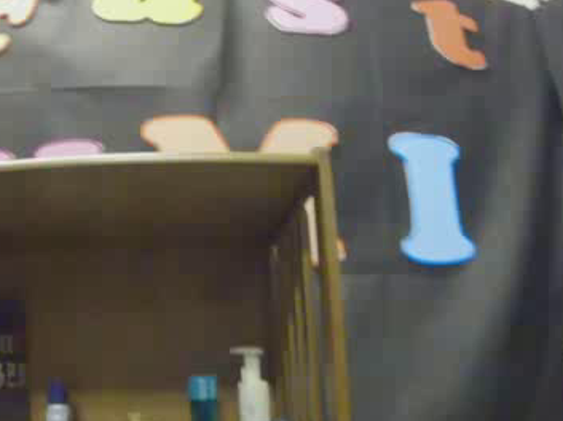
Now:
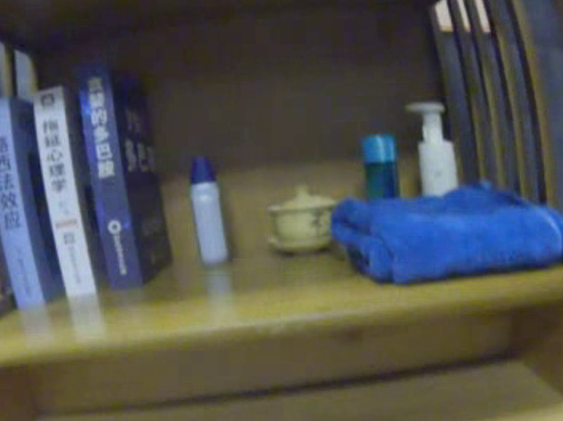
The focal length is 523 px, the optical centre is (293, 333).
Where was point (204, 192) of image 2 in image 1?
[57, 411]
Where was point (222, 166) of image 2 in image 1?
[80, 386]
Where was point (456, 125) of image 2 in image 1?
[276, 364]
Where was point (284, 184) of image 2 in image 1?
[125, 409]
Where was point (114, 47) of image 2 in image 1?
[6, 264]
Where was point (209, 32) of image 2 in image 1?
[83, 262]
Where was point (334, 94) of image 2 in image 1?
[177, 327]
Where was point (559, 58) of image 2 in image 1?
[395, 283]
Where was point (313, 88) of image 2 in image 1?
[160, 321]
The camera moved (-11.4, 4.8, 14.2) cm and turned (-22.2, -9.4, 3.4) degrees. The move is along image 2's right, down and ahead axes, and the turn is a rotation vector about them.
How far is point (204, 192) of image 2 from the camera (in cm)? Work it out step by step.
Same point in image 1: (57, 411)
Lens distortion: too large to triangulate
Depth: about 55.9 cm
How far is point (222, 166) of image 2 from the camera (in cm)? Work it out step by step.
Same point in image 1: (80, 386)
Lens distortion: too large to triangulate
Depth: about 64.0 cm
